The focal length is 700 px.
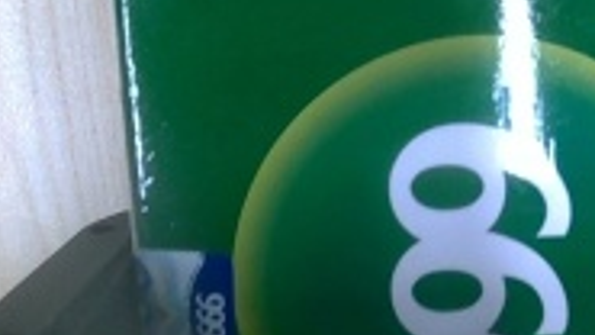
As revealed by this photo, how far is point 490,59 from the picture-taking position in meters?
0.073

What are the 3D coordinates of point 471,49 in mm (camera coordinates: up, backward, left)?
(12, -73, -19)

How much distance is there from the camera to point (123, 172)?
0.161m

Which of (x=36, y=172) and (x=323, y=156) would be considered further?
(x=36, y=172)

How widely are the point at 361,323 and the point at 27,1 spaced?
11.2cm

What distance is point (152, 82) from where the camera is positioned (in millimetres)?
80

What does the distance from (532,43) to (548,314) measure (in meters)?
0.030

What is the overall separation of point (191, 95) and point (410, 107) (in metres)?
0.024

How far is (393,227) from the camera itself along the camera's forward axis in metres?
0.077

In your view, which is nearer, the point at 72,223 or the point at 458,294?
the point at 458,294

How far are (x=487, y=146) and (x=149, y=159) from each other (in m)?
0.038

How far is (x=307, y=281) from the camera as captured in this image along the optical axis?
80 millimetres

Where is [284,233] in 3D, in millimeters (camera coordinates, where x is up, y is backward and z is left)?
(-7, -80, 1)

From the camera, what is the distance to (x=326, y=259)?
0.079 metres

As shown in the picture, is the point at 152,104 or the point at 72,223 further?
the point at 72,223

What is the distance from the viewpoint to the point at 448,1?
0.239 ft

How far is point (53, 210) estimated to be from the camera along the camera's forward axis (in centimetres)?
16.4

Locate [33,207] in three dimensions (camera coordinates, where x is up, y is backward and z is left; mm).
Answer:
(-9, -164, 57)

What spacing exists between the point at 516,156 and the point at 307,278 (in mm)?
27

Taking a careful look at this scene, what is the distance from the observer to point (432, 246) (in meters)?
0.077

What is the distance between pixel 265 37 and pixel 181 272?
1.13 inches
